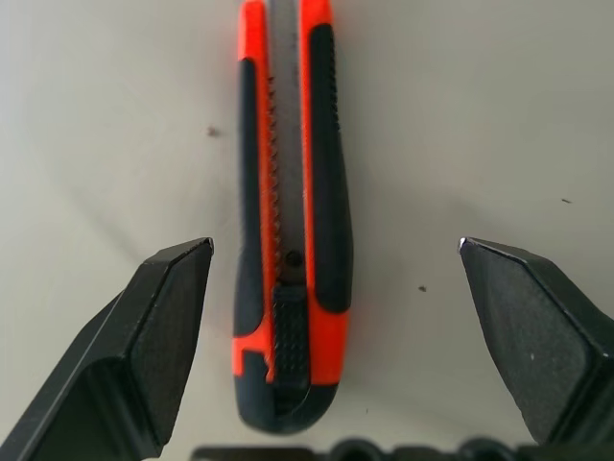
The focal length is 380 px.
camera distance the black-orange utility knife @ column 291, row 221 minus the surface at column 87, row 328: 0.047 m
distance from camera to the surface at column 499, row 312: 0.084 m
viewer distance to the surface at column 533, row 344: 0.073 m
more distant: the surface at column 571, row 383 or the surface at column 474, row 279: The surface at column 474, row 279
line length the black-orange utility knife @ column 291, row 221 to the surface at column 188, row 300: 0.040 m
